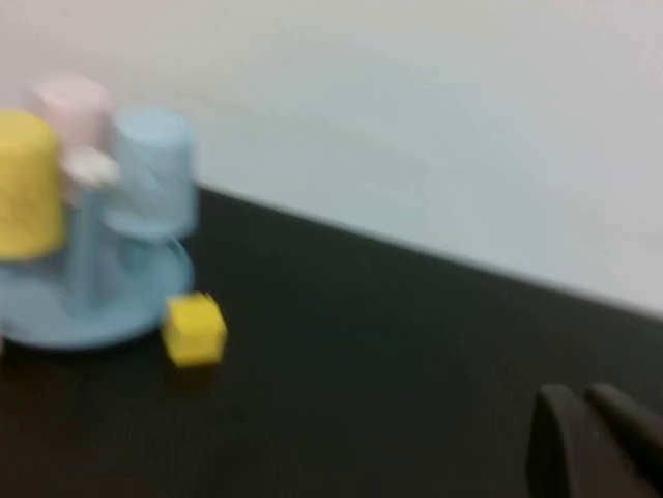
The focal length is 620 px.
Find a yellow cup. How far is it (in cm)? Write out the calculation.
Location: (31, 208)
Opposite edges: (32, 115), (32, 257)
Apparent size = 257 - 115 = 142 px
Actual size ≈ 9.7 cm
Depth = focal length × actual size / apparent size = 620 × 9.7 / 142 = 42.4 cm
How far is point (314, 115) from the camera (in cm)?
62.2
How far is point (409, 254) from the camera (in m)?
0.66
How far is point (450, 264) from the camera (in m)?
0.67
